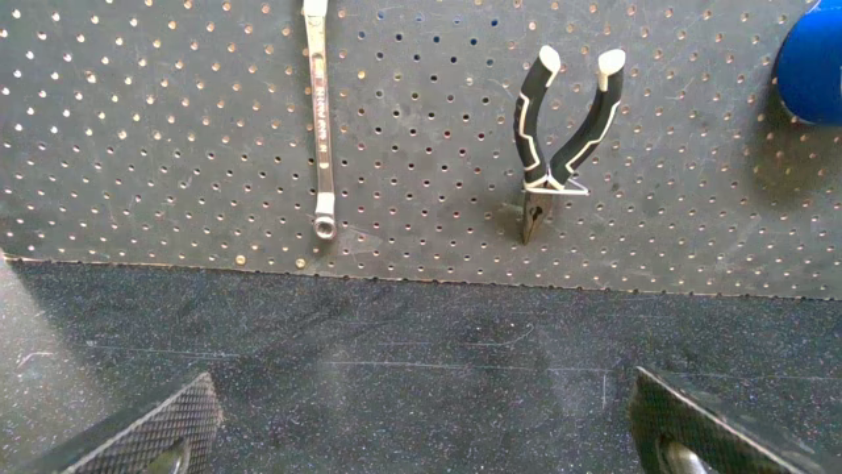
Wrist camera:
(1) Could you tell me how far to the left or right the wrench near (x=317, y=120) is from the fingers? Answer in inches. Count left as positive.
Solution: 3.4
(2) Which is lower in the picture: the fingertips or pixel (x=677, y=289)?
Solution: The fingertips.
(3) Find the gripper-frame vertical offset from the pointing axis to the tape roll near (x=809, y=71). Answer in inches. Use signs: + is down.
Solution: -1.9
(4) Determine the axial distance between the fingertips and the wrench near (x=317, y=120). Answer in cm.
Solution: 24.6
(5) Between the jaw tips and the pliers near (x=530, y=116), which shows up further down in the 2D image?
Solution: The jaw tips.
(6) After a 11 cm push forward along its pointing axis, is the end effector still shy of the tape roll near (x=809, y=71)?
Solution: Yep.
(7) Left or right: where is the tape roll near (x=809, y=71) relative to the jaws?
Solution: right
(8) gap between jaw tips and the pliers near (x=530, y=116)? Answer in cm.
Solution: 21.2
